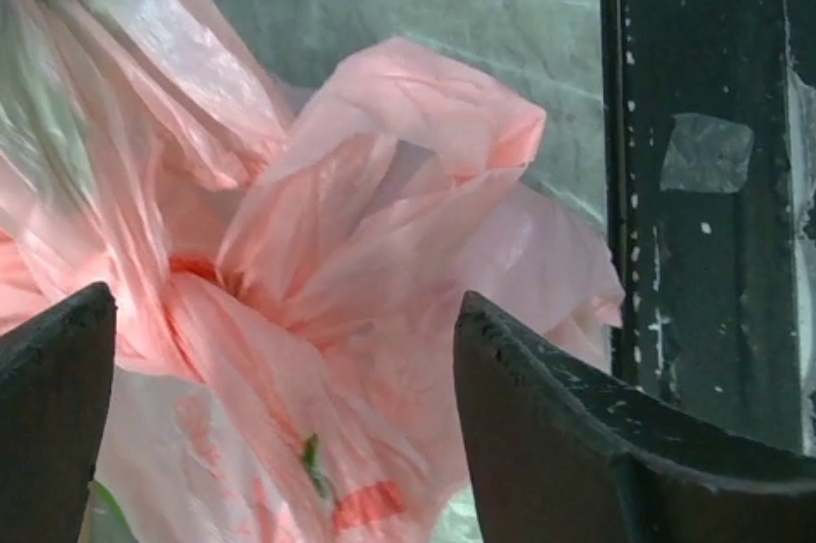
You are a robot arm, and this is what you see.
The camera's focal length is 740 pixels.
If I wanted my jaws lined up with the thin pink plastic bag at 62,137, how far would I slide sideways?
A: 5.5 cm right B: 5.5 cm left
Answer: B
Still short of the thin pink plastic bag at 62,137 after the jaws advance 1.8 cm straight ahead?
A: No B: Yes
Answer: B
